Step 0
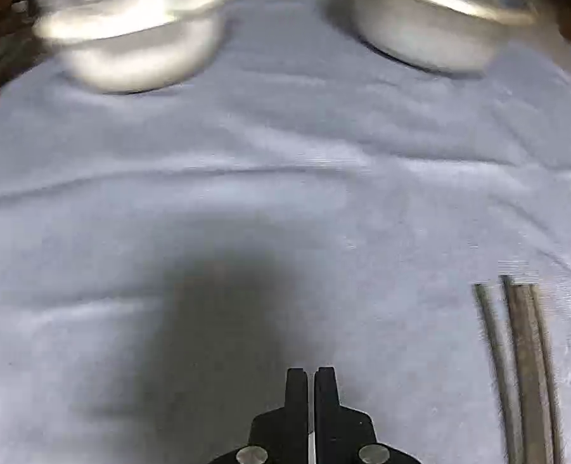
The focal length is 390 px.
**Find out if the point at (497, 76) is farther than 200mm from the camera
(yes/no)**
Yes

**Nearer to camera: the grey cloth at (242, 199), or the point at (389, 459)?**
point at (389, 459)

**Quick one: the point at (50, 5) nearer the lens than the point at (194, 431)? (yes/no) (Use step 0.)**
No

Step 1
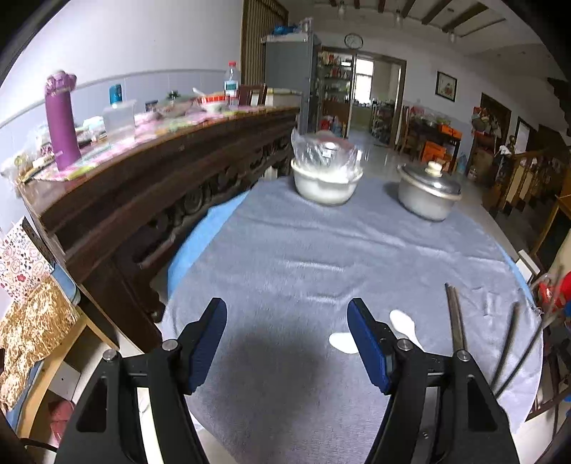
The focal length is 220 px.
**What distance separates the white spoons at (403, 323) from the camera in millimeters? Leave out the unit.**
277

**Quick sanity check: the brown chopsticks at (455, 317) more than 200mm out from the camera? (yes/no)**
Yes

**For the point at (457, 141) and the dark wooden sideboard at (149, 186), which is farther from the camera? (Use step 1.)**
point at (457, 141)

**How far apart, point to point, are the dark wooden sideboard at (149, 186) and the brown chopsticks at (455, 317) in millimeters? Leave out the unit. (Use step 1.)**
544

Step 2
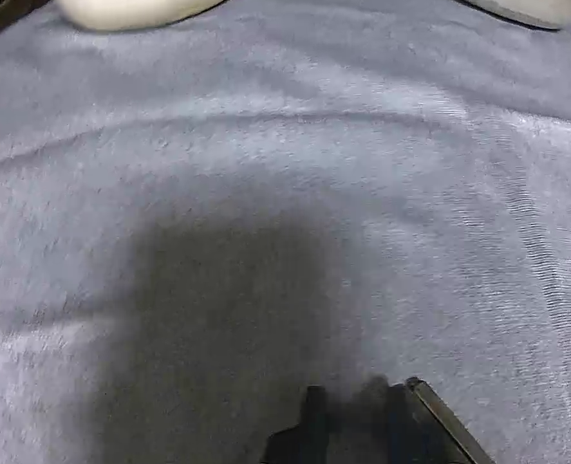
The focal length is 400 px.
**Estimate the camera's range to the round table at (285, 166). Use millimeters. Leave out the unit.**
172

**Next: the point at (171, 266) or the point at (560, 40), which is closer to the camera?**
point at (171, 266)

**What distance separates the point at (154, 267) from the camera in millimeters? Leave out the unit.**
147

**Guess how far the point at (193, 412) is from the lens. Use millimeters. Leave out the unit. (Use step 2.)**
119

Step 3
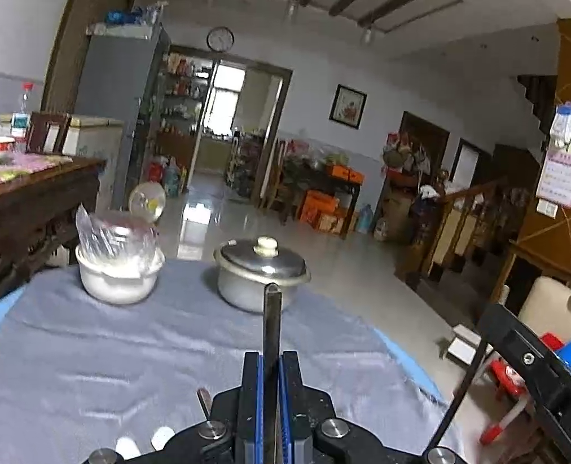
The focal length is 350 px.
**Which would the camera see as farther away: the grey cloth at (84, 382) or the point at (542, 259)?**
point at (542, 259)

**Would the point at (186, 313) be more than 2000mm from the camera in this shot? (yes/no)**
No

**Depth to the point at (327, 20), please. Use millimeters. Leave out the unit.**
3927

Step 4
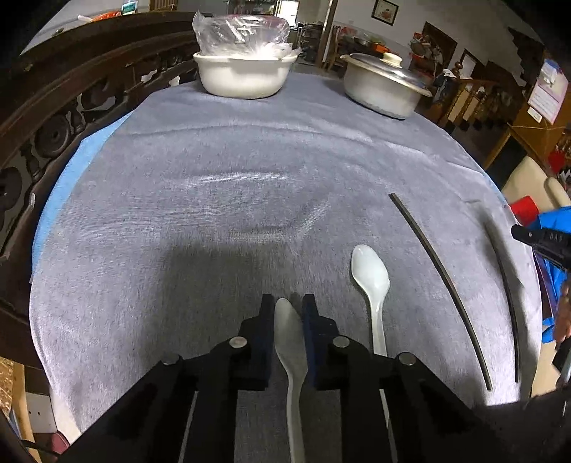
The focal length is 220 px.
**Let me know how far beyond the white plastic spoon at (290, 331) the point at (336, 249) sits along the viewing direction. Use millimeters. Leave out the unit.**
44

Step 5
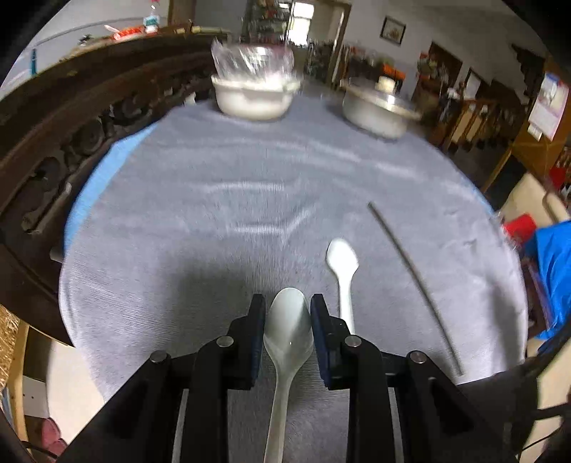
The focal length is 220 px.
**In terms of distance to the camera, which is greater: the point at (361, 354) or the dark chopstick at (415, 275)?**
dark chopstick at (415, 275)

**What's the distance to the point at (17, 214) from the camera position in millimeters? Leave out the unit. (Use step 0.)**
241

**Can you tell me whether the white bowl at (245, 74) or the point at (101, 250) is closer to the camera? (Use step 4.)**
point at (101, 250)

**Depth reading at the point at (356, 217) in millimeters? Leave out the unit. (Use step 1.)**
493

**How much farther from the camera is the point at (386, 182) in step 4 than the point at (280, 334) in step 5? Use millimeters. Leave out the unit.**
123

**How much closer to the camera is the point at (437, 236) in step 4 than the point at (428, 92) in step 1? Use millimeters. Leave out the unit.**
2675

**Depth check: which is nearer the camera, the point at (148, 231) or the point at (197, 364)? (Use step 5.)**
point at (197, 364)

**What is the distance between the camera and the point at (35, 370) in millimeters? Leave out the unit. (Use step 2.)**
126

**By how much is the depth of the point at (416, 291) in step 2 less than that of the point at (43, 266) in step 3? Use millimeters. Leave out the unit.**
523

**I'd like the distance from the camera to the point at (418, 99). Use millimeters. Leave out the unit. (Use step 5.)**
3287

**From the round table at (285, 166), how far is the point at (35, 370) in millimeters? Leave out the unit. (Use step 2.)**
135

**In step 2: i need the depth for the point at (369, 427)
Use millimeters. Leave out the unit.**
114

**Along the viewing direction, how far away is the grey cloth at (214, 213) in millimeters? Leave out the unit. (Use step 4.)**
168

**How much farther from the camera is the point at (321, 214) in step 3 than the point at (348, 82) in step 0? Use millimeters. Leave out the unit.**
4267

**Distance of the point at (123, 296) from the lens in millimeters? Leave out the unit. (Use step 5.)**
150

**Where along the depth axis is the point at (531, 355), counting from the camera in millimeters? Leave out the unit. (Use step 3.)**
114

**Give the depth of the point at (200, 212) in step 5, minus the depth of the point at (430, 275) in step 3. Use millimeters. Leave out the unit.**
-3118

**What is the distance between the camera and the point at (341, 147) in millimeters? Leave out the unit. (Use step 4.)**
253

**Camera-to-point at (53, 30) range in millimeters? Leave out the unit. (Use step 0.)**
269

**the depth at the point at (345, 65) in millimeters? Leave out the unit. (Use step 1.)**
3240

